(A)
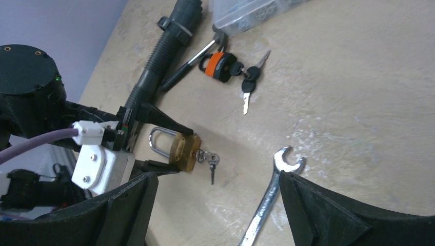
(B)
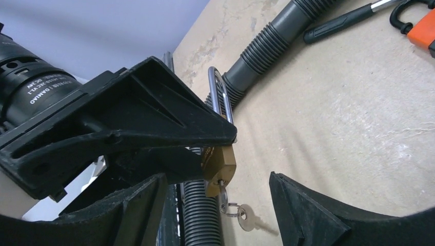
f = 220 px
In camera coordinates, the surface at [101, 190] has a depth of 17.3 centimetres.
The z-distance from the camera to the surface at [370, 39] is 23.7 centimetres.
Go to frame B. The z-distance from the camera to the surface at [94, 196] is 16.9 centimetres.
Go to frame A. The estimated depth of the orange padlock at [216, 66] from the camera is 34.6 centimetres.
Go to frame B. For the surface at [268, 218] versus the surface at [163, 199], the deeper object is the surface at [268, 218].
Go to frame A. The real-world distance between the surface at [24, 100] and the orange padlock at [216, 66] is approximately 23.5 centimetres.
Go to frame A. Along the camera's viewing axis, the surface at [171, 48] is 42.4 centimetres out.
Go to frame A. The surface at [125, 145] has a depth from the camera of 22.0 centimetres.
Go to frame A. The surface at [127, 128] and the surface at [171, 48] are 23.1 centimetres apart.
